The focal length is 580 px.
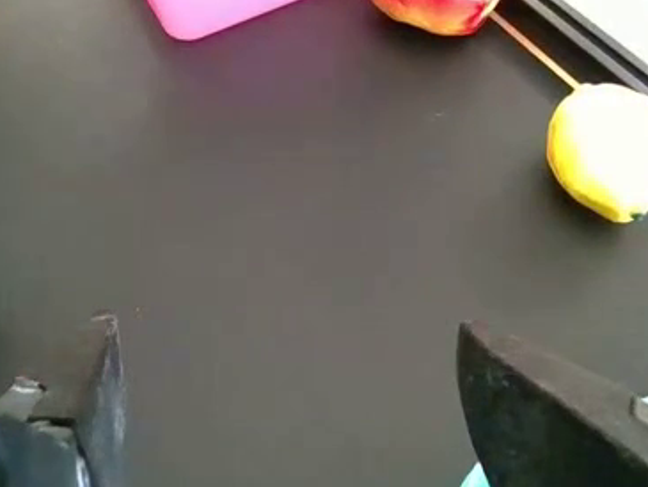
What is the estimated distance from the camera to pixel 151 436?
0.781ft

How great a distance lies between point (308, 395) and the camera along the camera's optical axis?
24.7 centimetres

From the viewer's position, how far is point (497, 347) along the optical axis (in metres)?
0.091

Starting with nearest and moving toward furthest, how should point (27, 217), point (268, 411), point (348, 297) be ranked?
point (268, 411), point (348, 297), point (27, 217)

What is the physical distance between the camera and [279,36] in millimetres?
376

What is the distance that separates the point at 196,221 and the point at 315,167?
70 mm

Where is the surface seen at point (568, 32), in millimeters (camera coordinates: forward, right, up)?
(340, 137, 118)

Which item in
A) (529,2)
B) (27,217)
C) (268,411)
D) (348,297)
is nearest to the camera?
(268,411)

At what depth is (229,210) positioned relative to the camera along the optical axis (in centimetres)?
30.2

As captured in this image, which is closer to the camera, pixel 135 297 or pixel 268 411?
pixel 268 411

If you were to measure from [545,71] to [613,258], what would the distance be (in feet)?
0.413

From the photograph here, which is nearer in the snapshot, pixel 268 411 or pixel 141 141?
pixel 268 411

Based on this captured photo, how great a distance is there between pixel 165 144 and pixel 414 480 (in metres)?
0.220

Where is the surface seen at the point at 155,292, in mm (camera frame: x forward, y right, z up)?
(276, -82, -24)

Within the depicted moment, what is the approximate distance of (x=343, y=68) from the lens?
35.7 cm

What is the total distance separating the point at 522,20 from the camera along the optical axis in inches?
14.34

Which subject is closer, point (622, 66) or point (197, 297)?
point (197, 297)

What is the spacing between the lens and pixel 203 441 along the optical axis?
0.777ft

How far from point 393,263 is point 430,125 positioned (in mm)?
93

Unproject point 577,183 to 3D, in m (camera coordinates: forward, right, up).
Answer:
(0.280, 0.117, 0.027)

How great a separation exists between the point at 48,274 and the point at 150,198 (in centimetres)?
6.6

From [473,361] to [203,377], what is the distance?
0.586ft

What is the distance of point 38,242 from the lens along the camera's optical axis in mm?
294
